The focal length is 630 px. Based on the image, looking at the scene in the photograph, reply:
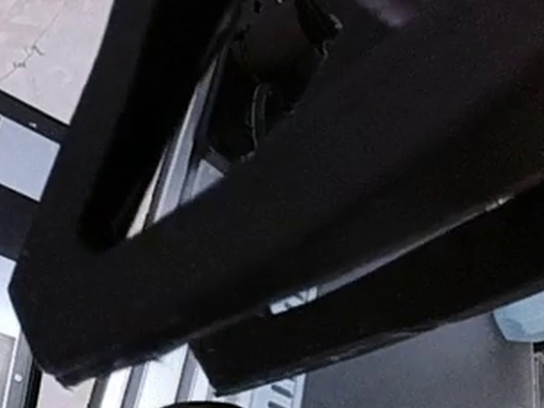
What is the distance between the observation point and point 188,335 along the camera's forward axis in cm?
6.8

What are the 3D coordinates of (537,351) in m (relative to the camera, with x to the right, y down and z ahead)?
(0.309, 0.170, 0.678)

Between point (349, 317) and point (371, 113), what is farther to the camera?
point (349, 317)

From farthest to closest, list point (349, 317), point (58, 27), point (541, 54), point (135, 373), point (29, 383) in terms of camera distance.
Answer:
1. point (58, 27)
2. point (135, 373)
3. point (29, 383)
4. point (349, 317)
5. point (541, 54)

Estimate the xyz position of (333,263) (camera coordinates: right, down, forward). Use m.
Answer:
(0.006, 0.006, 0.059)

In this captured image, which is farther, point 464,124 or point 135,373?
point 135,373

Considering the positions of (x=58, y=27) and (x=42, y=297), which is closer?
(x=42, y=297)

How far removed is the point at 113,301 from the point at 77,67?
28.9 centimetres

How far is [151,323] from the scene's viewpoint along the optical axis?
6.7cm

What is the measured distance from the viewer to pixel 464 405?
512 millimetres

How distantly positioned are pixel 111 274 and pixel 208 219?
1.5 cm

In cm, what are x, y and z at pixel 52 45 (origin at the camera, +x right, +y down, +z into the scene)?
(-11.8, -8.6, 32.1)

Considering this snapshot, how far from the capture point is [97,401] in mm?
271

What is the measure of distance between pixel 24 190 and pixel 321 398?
221 mm

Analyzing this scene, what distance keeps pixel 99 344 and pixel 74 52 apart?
29.4 centimetres

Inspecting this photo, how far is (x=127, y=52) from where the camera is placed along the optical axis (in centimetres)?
6.7

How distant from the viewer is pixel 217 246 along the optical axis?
6.3 cm

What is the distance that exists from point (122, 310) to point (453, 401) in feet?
1.603

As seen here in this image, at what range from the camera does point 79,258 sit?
72mm

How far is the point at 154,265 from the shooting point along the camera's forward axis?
0.220 feet

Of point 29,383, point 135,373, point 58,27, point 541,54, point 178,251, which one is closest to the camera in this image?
point 541,54

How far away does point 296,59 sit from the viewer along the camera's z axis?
1.310ft

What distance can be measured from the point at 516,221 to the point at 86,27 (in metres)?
0.313
